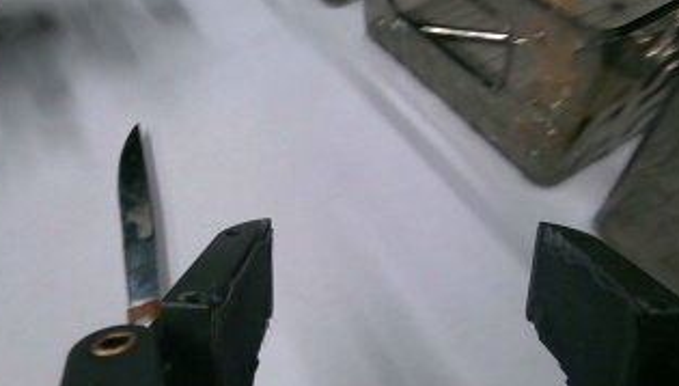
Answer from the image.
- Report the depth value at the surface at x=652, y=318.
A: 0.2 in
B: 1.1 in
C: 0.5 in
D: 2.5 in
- D
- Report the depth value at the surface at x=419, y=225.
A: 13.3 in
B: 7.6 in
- B
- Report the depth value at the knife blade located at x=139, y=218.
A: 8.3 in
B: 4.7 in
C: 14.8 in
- A
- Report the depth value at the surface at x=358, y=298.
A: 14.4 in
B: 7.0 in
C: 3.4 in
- B
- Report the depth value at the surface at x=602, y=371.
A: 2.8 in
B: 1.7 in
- A
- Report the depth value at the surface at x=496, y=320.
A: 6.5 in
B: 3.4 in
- A
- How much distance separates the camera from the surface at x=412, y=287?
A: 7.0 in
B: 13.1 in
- A
